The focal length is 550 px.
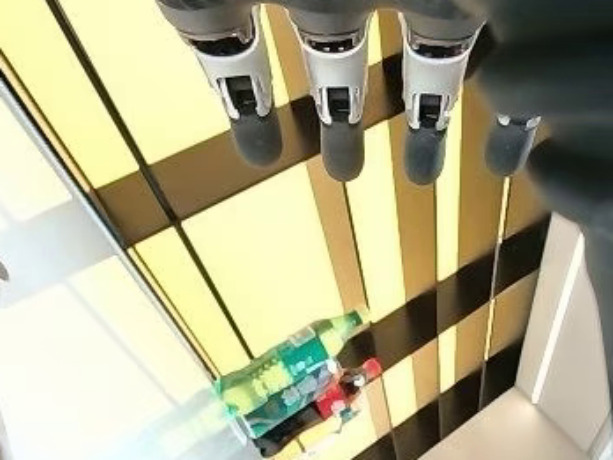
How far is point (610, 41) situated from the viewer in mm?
52

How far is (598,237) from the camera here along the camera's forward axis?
0.218ft

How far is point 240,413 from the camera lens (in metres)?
0.744

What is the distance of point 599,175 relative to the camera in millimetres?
63

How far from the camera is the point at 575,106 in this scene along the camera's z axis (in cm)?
5.9

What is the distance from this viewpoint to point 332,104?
0.168m

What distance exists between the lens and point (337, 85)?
0.159 meters

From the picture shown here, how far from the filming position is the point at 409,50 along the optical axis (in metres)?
0.149

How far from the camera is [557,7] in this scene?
54mm
